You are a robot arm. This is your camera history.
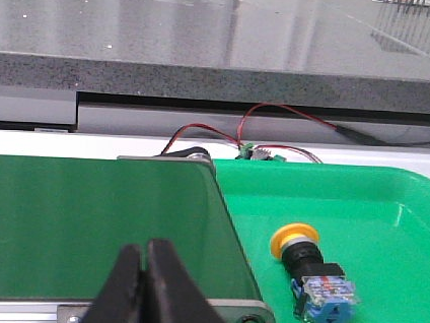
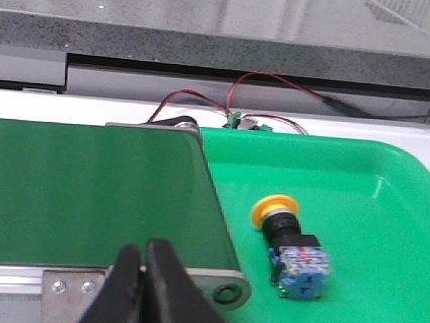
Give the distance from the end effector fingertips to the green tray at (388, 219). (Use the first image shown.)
Distance is 41.6 centimeters.
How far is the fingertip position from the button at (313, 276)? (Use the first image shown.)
Around 26.0 centimeters to the button at (313, 276).
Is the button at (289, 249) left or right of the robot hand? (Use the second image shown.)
The answer is right.
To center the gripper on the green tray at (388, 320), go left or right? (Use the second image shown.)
Right, judging by the image.
